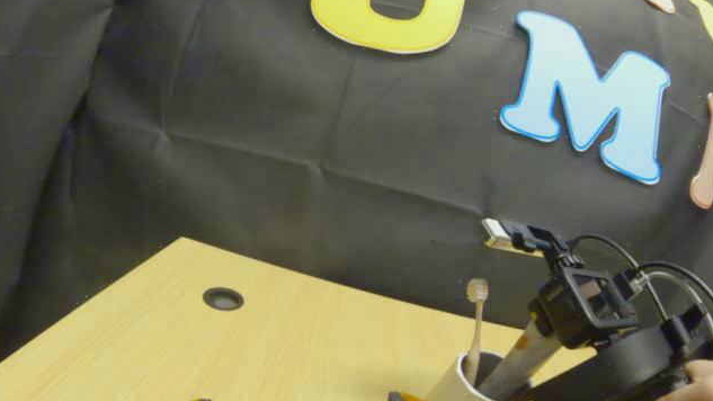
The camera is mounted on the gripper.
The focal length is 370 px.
| nearer to lens (the worktop seen at (270, 366) / the spot at pixel (276, 26)) | the worktop seen at (270, 366) |
| 3D distance between the worktop seen at (270, 366) and the spot at pixel (276, 26) | 74.8 cm |
| the spot at pixel (419, 368) observed depth | 47.8 cm |
| the spot at pixel (132, 128) observed depth | 72.3 cm |
